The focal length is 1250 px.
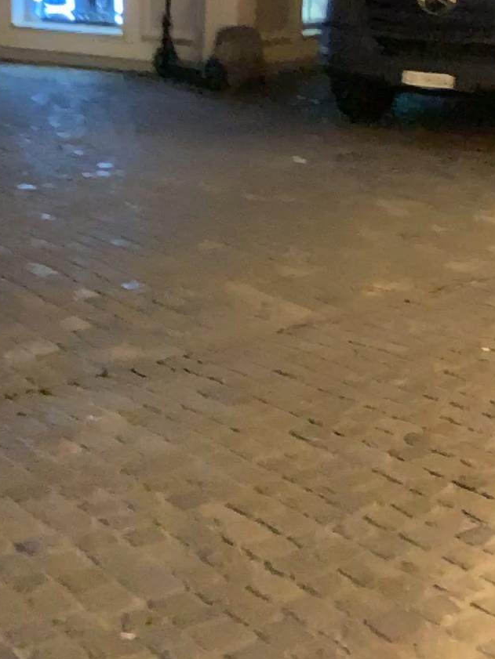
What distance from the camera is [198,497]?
9.92 feet

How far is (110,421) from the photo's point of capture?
3465 mm

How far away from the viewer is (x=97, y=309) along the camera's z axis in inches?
173

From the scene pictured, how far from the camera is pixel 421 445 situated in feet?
11.0

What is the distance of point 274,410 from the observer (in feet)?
11.7

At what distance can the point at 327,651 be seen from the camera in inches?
95.5

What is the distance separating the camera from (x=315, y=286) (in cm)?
475
